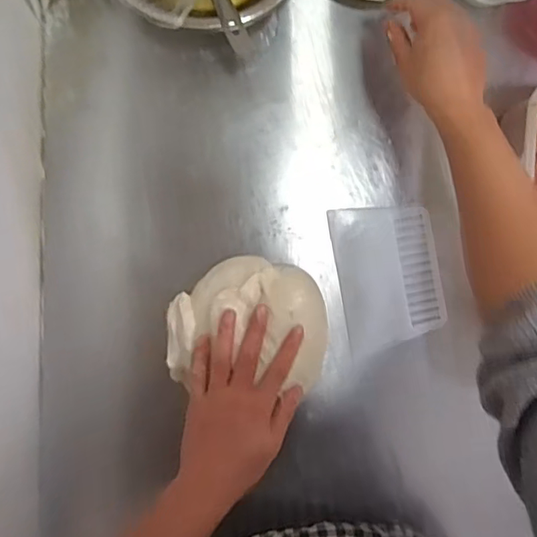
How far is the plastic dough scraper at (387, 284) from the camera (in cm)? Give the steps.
Endpoints: (336, 209), (363, 361)
Physical size ≈ 19.0 cm
Apparent size = √((363 - 336)² + (361 - 209)²) = 154 px
Focal length ≈ 530 px
Depth = focal length · physical size / apparent size = 530 · 19.0 / 154 = 65.4 cm
